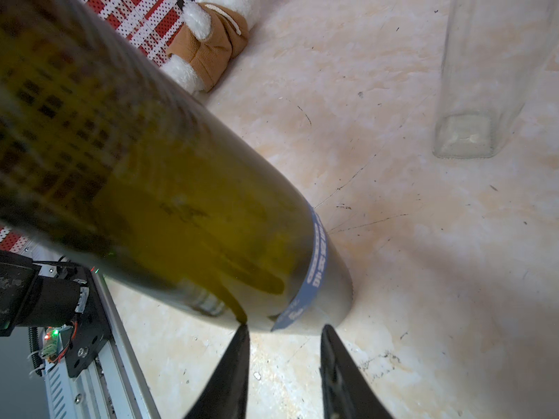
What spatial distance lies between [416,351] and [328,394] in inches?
5.74

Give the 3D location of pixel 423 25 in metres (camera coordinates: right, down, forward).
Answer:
(0.194, -0.232, 0.312)

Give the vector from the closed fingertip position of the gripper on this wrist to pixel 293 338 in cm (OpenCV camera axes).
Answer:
(1.3, 6.9, 13.6)

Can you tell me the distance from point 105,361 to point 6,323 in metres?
0.12

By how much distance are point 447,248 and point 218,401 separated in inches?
8.64

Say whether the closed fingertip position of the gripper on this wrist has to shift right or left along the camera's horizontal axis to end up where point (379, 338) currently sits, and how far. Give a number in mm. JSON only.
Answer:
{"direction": "right", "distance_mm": 85}

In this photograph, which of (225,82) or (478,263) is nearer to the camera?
(478,263)

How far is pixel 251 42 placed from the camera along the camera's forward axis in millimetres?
483

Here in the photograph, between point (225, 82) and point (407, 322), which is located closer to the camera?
point (407, 322)

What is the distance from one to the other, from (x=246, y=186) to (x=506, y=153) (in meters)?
0.26

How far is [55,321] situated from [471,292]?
0.50 m

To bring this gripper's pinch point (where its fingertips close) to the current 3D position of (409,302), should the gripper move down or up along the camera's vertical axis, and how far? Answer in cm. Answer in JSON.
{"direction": "down", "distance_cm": 2.6}

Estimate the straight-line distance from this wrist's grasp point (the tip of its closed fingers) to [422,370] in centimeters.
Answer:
15.7

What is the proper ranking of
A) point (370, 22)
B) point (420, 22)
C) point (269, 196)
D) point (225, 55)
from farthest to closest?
point (225, 55)
point (370, 22)
point (420, 22)
point (269, 196)

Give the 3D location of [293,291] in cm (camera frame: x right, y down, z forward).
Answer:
(0.6, 3.3, 10.2)

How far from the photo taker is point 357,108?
305 millimetres

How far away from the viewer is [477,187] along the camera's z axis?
21.5 centimetres

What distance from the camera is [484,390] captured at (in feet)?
0.55

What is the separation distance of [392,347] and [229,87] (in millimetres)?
457

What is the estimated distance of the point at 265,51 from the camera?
0.45 m

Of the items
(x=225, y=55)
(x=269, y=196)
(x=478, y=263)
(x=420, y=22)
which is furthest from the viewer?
(x=225, y=55)

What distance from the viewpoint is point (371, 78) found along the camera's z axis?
0.32 m

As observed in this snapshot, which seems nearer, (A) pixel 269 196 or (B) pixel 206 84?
(A) pixel 269 196

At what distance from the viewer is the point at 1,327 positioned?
0.914 feet

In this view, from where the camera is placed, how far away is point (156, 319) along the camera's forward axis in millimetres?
311

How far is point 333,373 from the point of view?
79mm

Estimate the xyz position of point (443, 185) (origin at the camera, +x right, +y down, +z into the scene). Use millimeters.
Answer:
(159, -22, 228)
